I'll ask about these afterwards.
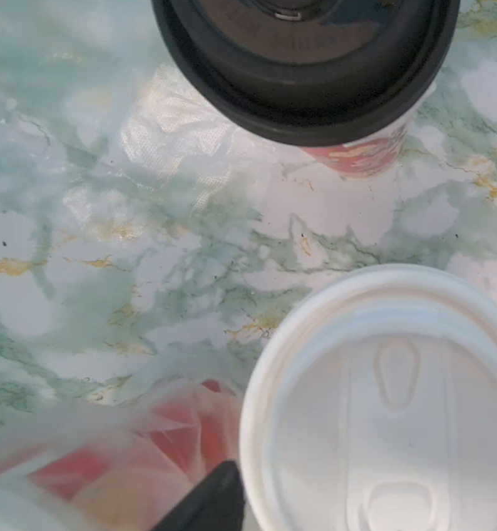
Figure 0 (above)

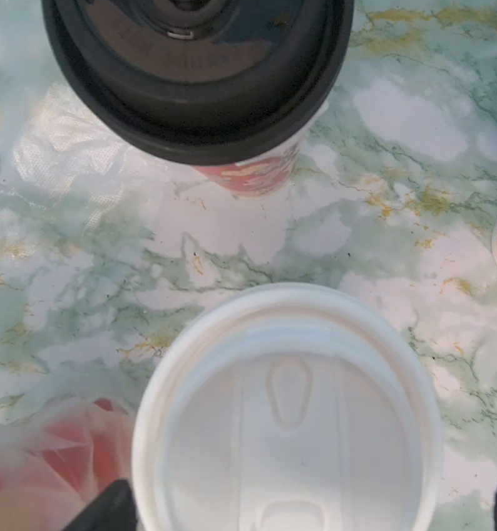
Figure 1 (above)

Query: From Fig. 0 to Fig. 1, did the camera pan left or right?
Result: Right
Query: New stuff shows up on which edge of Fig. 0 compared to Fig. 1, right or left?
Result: Left
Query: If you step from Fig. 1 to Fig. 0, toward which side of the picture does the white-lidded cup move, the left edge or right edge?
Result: Right edge
